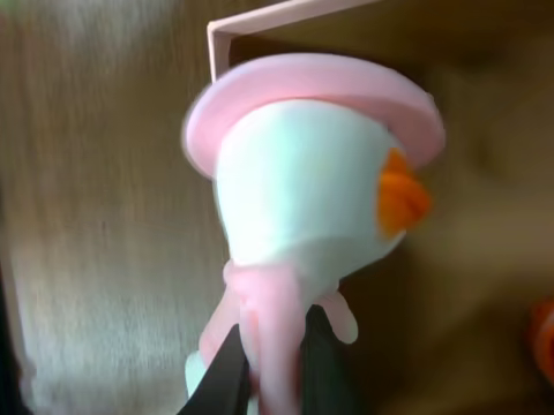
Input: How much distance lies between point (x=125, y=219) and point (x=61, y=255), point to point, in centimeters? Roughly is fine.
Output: Around 7 cm.
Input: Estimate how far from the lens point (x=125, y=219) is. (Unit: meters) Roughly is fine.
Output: 0.27 m.
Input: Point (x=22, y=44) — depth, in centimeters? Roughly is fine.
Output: Point (x=22, y=44) sits about 29 cm away.
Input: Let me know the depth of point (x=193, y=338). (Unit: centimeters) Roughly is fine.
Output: Around 26 cm.
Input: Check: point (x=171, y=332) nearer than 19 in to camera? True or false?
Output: True
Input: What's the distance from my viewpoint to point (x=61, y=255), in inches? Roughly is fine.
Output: 11 in from the camera.
